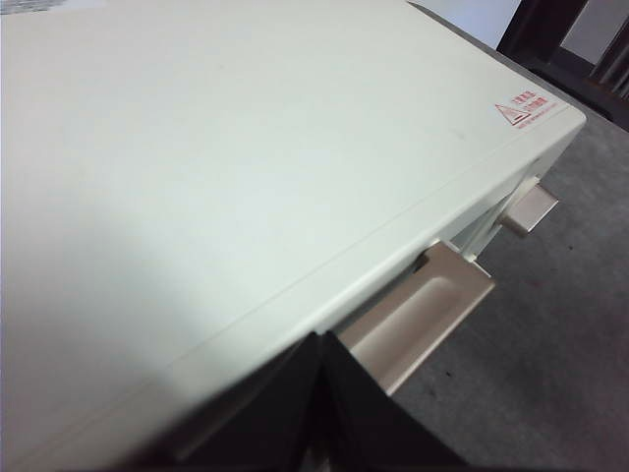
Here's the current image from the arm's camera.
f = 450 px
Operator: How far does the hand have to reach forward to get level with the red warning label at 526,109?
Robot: About 13.8 centimeters.
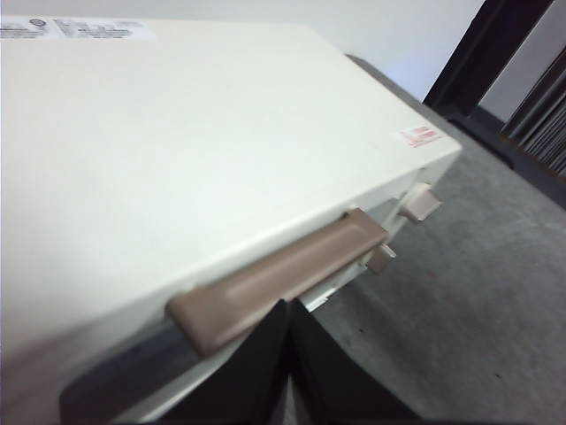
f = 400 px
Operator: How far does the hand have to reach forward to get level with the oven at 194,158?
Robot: About 10.3 centimeters.
